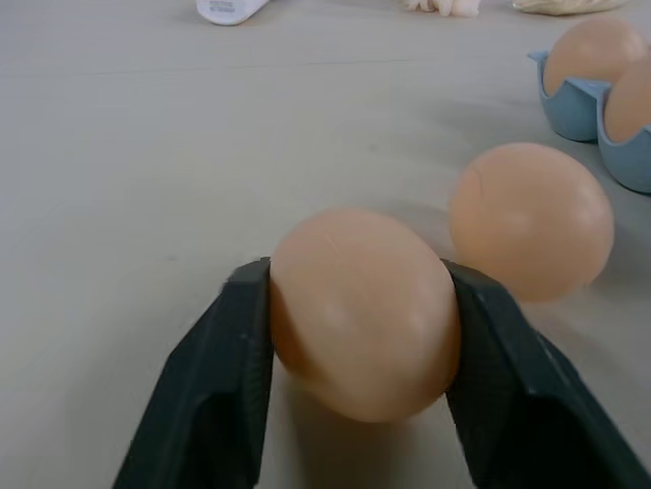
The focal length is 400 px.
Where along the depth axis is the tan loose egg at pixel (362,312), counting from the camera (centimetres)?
7.3 centimetres.

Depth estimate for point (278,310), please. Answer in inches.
3.2 inches.

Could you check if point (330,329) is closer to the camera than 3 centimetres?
No.

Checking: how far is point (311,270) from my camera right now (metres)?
0.079 metres.

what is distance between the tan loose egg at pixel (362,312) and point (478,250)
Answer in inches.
2.0 inches.

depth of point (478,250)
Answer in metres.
0.108 metres.

